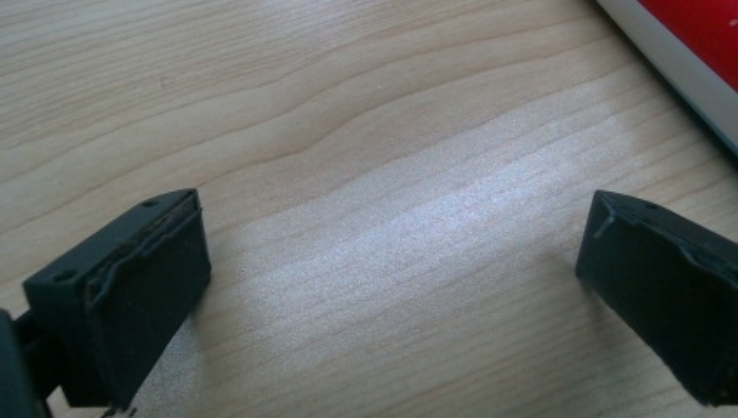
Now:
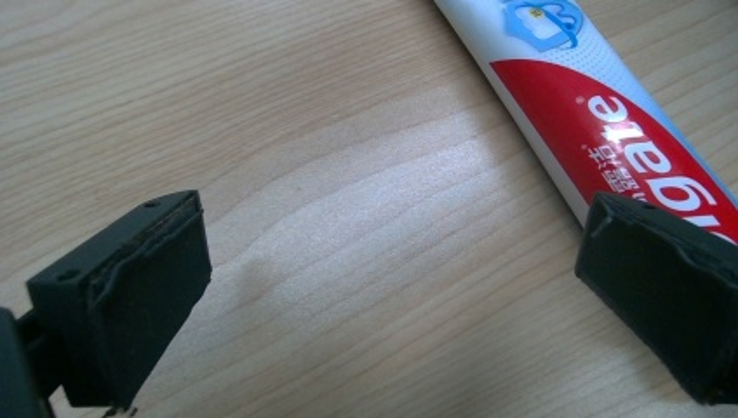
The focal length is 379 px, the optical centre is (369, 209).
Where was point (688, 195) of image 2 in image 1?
out of view
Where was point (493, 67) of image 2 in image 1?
out of view
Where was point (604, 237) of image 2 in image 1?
on the gripper
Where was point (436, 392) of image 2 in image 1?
[545, 313]
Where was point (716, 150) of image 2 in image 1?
out of view
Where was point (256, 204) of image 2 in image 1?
[333, 99]
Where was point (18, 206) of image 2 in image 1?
[83, 89]
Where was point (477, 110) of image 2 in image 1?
[575, 24]
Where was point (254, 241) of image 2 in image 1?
[330, 134]
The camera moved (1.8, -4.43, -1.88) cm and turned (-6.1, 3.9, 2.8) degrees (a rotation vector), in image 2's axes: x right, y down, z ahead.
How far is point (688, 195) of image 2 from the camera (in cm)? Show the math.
In image 1: out of view, so can't triangulate
Depth by eye ≈ 10.5 cm
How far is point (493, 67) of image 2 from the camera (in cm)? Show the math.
In image 1: out of view, so can't triangulate
Depth by eye ≈ 13.6 cm
